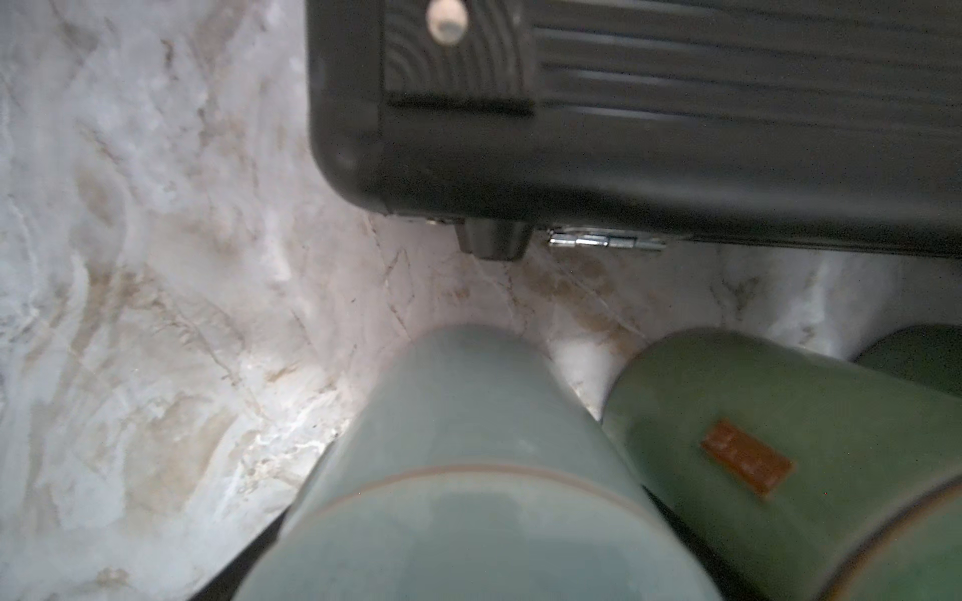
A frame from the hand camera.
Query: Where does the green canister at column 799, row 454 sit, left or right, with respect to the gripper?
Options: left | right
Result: right
